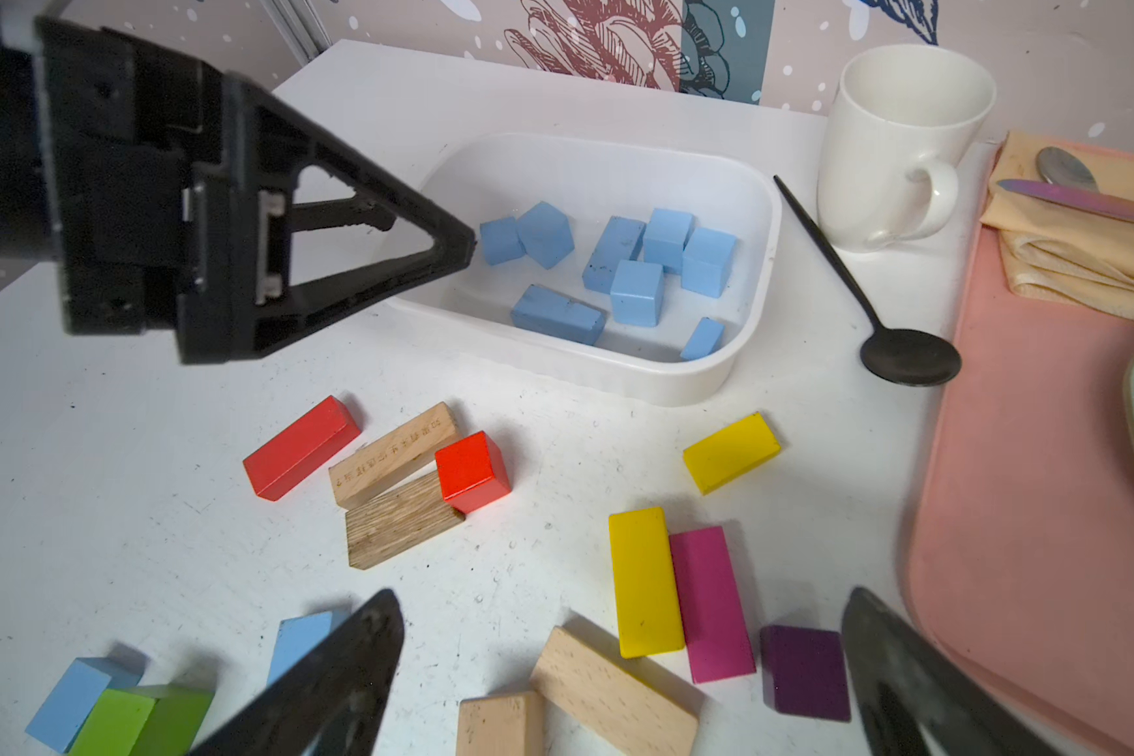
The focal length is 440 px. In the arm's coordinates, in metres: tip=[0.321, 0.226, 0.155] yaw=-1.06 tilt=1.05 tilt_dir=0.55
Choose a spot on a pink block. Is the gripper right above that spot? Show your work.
Pink block: pixel (719, 648)
Where the gripper would land: (645, 643)
Gap right in the image ≈ 0.034 m
Gap up in the image ≈ -0.002 m
Image right, in the arm's axes = (cos(yaw), sin(yaw)) = (cos(-1.06), sin(-1.06)) = (0.489, -0.872)
Image up, in the arm's axes = (-sin(yaw), cos(yaw)) = (0.872, 0.489)
Move = gap right × image right + gap up × image up = 0.034 × (0.489, -0.872) + (-0.002) × (0.872, 0.489) = (0.015, -0.031) m
Target = tip + move = (0.321, 0.226) + (0.015, -0.031) = (0.336, 0.195) m
Length of the move = √(0.015² + (-0.031)²) = 0.034 m
Lined up (within 0.02 m)? 0.034 ≥ 0.02, so no
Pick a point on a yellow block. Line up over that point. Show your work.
Yellow block: pixel (649, 621)
Where the gripper would land: (645, 643)
Gap right in the image ≈ 0.002 m
Gap up in the image ≈ 0.008 m
Image right, in the arm's axes = (cos(yaw), sin(yaw)) = (cos(-1.06), sin(-1.06)) = (0.489, -0.872)
Image up, in the arm's axes = (-sin(yaw), cos(yaw)) = (0.872, 0.489)
Move = gap right × image right + gap up × image up = 0.002 × (0.489, -0.872) + 0.008 × (0.872, 0.489) = (0.008, 0.002) m
Target = tip + move = (0.321, 0.226) + (0.008, 0.002) = (0.329, 0.228) m
Length of the move = √(0.008² + 0.002²) = 0.008 m
Lined up before moving (within 0.02 m)? 0.008 < 0.02, so yes
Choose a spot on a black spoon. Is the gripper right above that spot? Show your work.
Black spoon: pixel (910, 357)
Where the gripper would land: (645, 643)
Gap right in the image ≈ 0.158 m
Gap up in the image ≈ 0.134 m
Image right, in the arm's axes = (cos(yaw), sin(yaw)) = (cos(-1.06), sin(-1.06)) = (0.489, -0.872)
Image up, in the arm's axes = (-sin(yaw), cos(yaw)) = (0.872, 0.489)
Move = gap right × image right + gap up × image up = 0.158 × (0.489, -0.872) + 0.134 × (0.872, 0.489) = (0.194, -0.072) m
Target = tip + move = (0.321, 0.226) + (0.194, -0.072) = (0.515, 0.154) m
Length of the move = √(0.194² + (-0.072)²) = 0.207 m
Lined up (within 0.02 m)? 0.207 ≥ 0.02, so no
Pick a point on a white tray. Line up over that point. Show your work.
White tray: pixel (506, 173)
Where the gripper would land: (645, 643)
Gap right in the image ≈ -0.106 m
Gap up in the image ≈ 0.302 m
Image right, in the arm's axes = (cos(yaw), sin(yaw)) = (cos(-1.06), sin(-1.06)) = (0.489, -0.872)
Image up, in the arm's axes = (-sin(yaw), cos(yaw)) = (0.872, 0.489)
Move = gap right × image right + gap up × image up = -0.106 × (0.489, -0.872) + 0.302 × (0.872, 0.489) = (0.212, 0.240) m
Target = tip + move = (0.321, 0.226) + (0.212, 0.240) = (0.533, 0.466) m
Length of the move = √(0.212² + 0.240²) = 0.320 m
Lined up before moving (within 0.02 m)? 0.320 ≥ 0.02, so no
